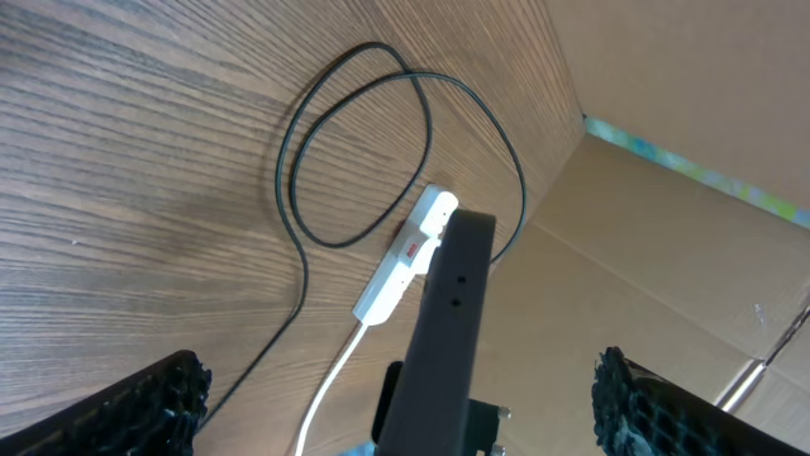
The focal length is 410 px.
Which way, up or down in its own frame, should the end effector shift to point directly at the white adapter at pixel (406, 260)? down
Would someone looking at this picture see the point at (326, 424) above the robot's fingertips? no
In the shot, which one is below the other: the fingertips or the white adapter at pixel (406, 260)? the fingertips
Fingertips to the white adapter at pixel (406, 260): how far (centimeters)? 40.9 cm
